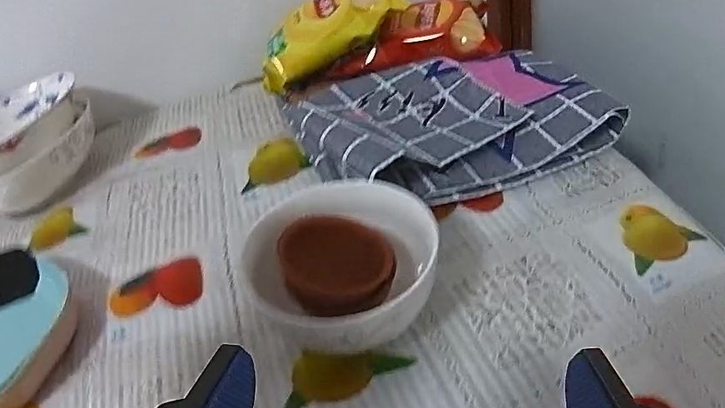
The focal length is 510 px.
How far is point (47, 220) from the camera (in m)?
0.43
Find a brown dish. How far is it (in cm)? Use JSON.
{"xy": [338, 263], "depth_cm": 30.5}
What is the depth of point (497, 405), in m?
0.27
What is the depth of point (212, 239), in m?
0.40
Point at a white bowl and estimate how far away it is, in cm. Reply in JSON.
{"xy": [384, 206], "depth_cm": 34.0}
